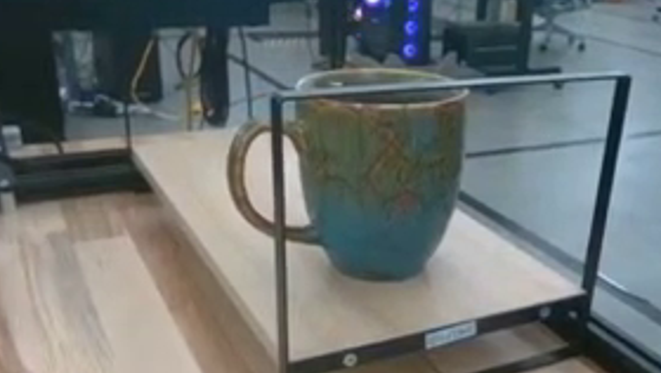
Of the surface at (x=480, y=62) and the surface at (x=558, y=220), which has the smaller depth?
The surface at (x=558, y=220).

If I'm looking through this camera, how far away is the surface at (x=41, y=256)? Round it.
0.6 m.

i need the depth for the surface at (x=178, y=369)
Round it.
0.5 m.

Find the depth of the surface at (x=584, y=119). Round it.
4.5 m.

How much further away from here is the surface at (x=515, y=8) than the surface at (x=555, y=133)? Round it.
0.9 m.

